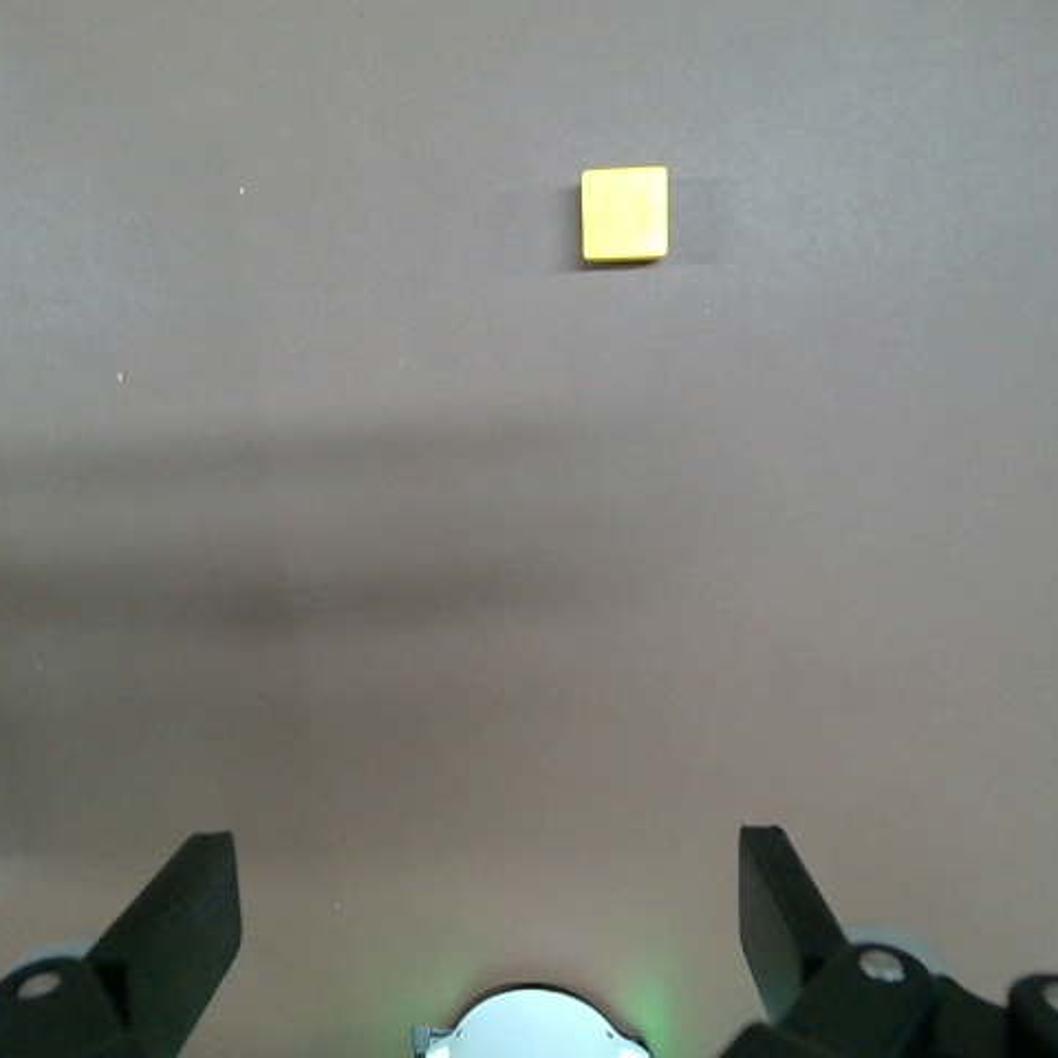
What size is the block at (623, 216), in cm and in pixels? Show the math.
Real size: about 5.2 cm
Endpoints: (623, 168), (623, 261)
Size in pixels = 261 - 168 = 93 px
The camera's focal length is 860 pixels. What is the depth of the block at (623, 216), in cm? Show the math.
Depth = focal length * real size / size in pixels = 860 * 5.2 / 93 = 48.1 cm
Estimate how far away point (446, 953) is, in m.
0.696
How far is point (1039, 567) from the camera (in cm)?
57.9
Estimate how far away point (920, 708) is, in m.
0.612
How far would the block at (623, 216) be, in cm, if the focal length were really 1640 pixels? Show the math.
Depth = focal length * real size / size in pixels = 1640 * 5.2 / 93 = 91.7 cm
